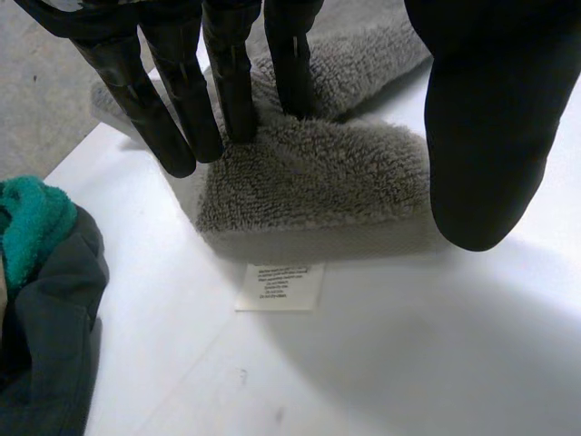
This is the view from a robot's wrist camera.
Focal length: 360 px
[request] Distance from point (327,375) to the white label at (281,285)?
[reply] 4.8 centimetres
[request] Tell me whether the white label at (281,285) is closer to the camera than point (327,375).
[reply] no
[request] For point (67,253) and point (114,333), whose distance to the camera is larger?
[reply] point (67,253)
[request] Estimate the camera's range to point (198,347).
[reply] 17.3 centimetres
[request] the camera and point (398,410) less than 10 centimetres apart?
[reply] no
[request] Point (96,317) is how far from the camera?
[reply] 22.8 centimetres
